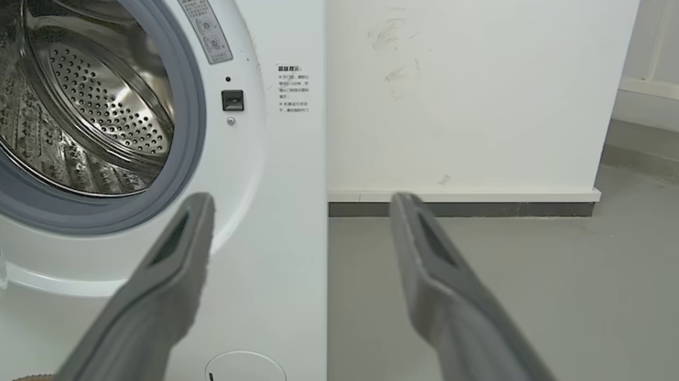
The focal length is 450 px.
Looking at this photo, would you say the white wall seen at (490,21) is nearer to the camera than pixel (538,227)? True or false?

True

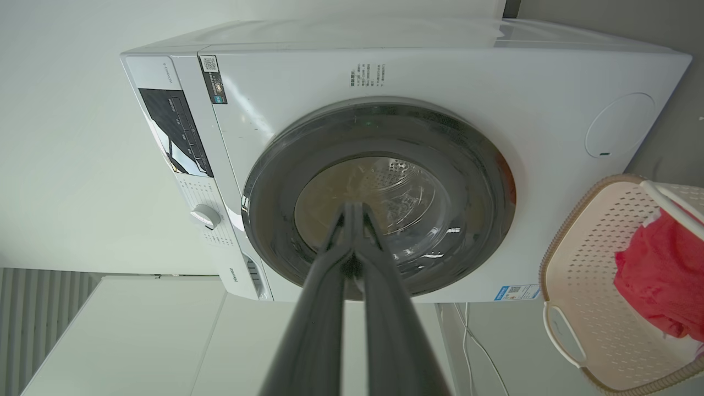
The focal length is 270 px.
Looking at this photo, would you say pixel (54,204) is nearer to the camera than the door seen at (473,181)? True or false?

False

